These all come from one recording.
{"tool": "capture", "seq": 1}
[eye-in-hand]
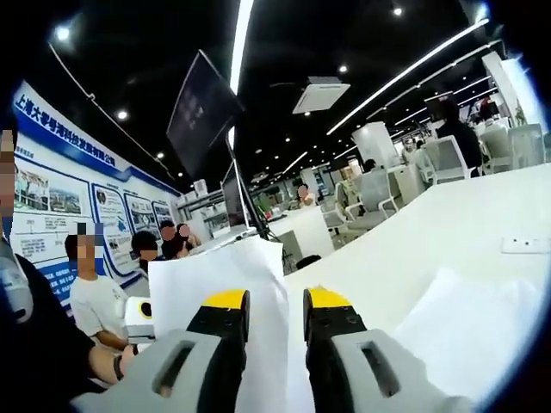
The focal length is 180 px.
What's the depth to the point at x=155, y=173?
approx. 11.5 feet

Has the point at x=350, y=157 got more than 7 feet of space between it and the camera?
yep

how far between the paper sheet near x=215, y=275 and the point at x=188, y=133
approx. 2.6 feet

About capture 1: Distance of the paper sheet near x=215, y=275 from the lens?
approx. 0.6 feet

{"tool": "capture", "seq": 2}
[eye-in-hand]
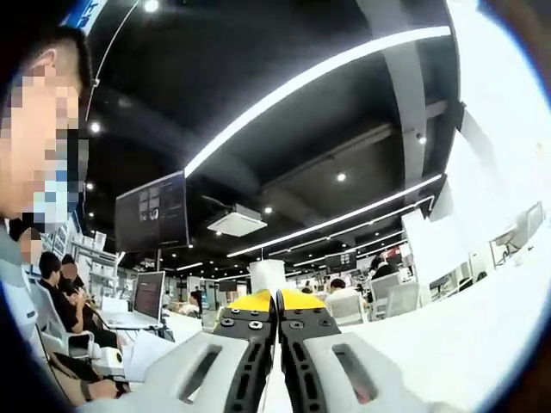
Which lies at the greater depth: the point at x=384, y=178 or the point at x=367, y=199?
the point at x=367, y=199

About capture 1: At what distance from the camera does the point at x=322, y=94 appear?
approx. 8.8 feet

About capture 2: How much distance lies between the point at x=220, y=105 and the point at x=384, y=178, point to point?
approx. 11.1 feet

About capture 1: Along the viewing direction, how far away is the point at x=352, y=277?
approx. 1.1 feet

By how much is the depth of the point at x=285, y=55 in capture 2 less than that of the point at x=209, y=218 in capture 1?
10.0 feet

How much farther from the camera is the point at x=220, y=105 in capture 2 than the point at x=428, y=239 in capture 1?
5.6 feet

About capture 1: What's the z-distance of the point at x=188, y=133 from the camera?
approx. 2.4 feet

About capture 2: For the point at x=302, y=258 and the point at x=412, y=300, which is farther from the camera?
the point at x=302, y=258

